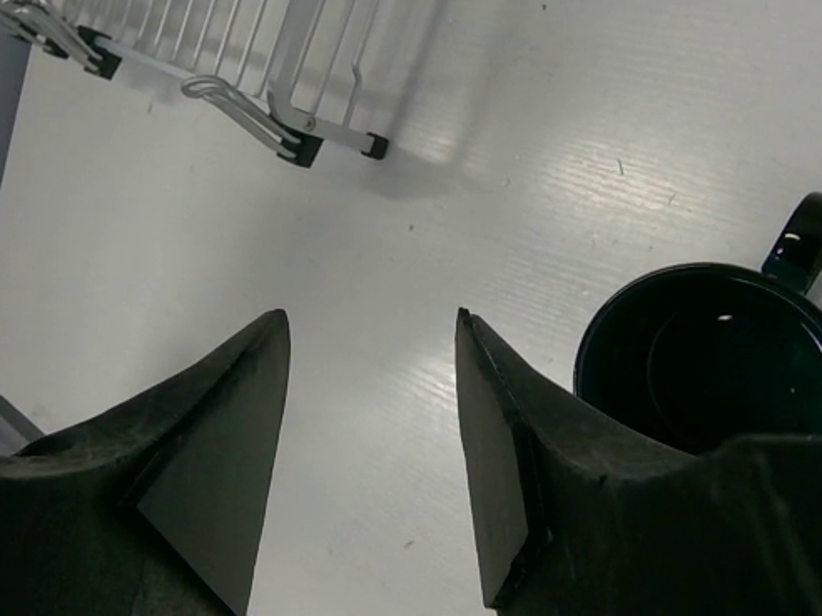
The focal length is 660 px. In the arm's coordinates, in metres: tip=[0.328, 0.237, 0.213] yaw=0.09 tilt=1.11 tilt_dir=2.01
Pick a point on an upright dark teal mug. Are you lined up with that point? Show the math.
Upright dark teal mug: pixel (722, 359)
Spot straight below the gripper: (627, 329)
Error right in the image ≈ 0.041 m
Error up in the image ≈ -0.014 m
Image right, in the arm's axes = (cos(yaw), sin(yaw)) = (cos(0.09), sin(0.09)) = (0.996, 0.090)
Image up, in the arm's axes = (-sin(yaw), cos(yaw)) = (-0.090, 0.996)
Move = error right × image right + error up × image up = 0.041 × (0.996, 0.090) + (-0.014) × (-0.090, 0.996) = (0.042, -0.010) m
Target = tip + move = (0.328, 0.237) + (0.042, -0.010) = (0.370, 0.227) m
Length of the move = √(0.042² + (-0.010)²) = 0.043 m
Lined up (within 0.02 m)? 0.043 ≥ 0.02, so no
